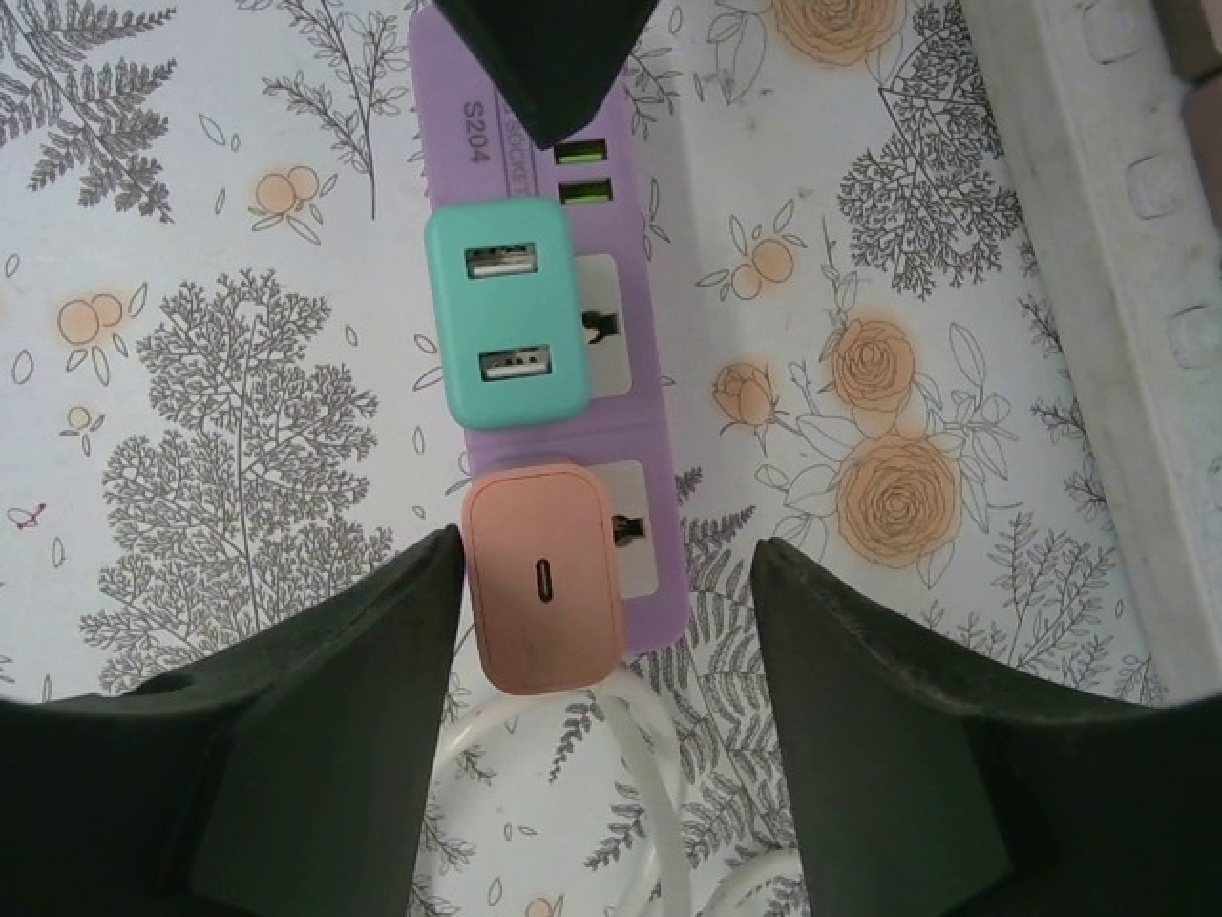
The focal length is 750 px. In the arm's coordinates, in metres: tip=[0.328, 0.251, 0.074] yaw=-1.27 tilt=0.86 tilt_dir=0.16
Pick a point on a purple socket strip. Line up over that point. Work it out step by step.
Purple socket strip: pixel (482, 157)
Spot straight below the gripper: (606, 552)
Gap right in the image ≈ -0.024 m
Gap up in the image ≈ 0.087 m
Image right, in the arm's axes = (cos(yaw), sin(yaw)) = (cos(-1.27), sin(-1.27)) = (0.296, -0.955)
Image up, in the arm's axes = (-sin(yaw), cos(yaw)) = (0.955, 0.296)
Move = gap right × image right + gap up × image up = -0.024 × (0.296, -0.955) + 0.087 × (0.955, 0.296) = (0.076, 0.049) m
Goal = tip + move = (0.328, 0.251) + (0.076, 0.049) = (0.404, 0.300) m
Length of the move = √(0.076² + 0.049²) = 0.090 m
Already lined up (within 0.02 m)? 0.090 ≥ 0.02, so no
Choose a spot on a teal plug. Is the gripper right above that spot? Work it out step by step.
Teal plug: pixel (503, 268)
Spot straight below the gripper: (606, 552)
Gap right in the image ≈ -0.019 m
Gap up in the image ≈ 0.052 m
Image right, in the arm's axes = (cos(yaw), sin(yaw)) = (cos(-1.27), sin(-1.27)) = (0.296, -0.955)
Image up, in the arm's axes = (-sin(yaw), cos(yaw)) = (0.955, 0.296)
Move = gap right × image right + gap up × image up = -0.019 × (0.296, -0.955) + 0.052 × (0.955, 0.296) = (0.044, 0.034) m
Goal = tip + move = (0.328, 0.251) + (0.044, 0.034) = (0.372, 0.285) m
Length of the move = √(0.044² + 0.034²) = 0.056 m
Lined up (within 0.02 m)? 0.056 ≥ 0.02, so no
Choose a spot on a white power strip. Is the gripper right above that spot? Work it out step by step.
White power strip: pixel (1083, 90)
Spot straight below the gripper: (606, 552)
Gap right in the image ≈ 0.129 m
Gap up in the image ≈ 0.113 m
Image right, in the arm's axes = (cos(yaw), sin(yaw)) = (cos(-1.27), sin(-1.27)) = (0.296, -0.955)
Image up, in the arm's axes = (-sin(yaw), cos(yaw)) = (0.955, 0.296)
Move = gap right × image right + gap up × image up = 0.129 × (0.296, -0.955) + 0.113 × (0.955, 0.296) = (0.146, -0.090) m
Goal = tip + move = (0.328, 0.251) + (0.146, -0.090) = (0.474, 0.161) m
Length of the move = √(0.146² + (-0.090)²) = 0.172 m
Lined up (within 0.02 m)? 0.172 ≥ 0.02, so no
